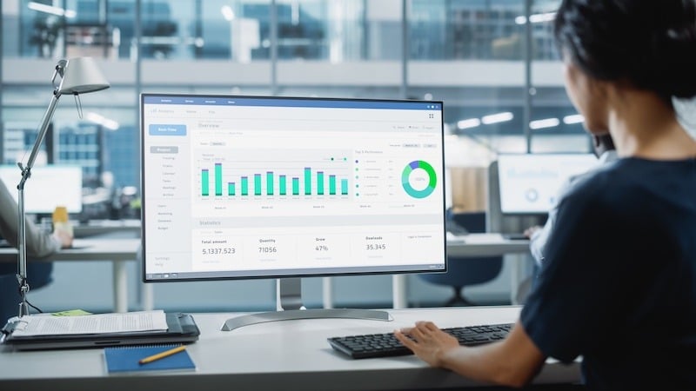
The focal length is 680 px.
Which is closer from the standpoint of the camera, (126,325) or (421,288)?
(126,325)

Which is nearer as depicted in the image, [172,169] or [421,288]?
[172,169]

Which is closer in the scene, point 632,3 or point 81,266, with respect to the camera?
point 632,3

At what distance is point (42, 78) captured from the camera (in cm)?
623

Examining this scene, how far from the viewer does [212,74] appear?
6.44 m

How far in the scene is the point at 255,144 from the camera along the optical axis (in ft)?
5.00

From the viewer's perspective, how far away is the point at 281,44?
644 centimetres

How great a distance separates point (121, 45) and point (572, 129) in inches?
168

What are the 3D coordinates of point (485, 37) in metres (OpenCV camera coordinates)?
(1.35, -1.54, 6.68)

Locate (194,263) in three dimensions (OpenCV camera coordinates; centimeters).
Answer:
(-33, 15, 148)

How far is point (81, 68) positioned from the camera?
215 centimetres

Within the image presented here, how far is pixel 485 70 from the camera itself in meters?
6.69

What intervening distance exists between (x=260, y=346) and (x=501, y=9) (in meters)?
6.02

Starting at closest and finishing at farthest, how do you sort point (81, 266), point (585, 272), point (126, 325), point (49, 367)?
point (585, 272)
point (49, 367)
point (126, 325)
point (81, 266)

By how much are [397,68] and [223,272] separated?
5.31 metres

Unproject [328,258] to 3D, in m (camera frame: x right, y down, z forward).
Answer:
(-0.04, 0.14, 1.56)

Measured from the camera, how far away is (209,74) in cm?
644

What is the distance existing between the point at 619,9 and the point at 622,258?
337mm

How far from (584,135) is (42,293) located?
499cm

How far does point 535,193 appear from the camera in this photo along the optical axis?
4.17 meters

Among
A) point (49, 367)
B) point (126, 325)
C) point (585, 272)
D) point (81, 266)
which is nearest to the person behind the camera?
point (585, 272)

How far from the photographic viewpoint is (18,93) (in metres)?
6.20

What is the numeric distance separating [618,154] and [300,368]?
0.61 meters
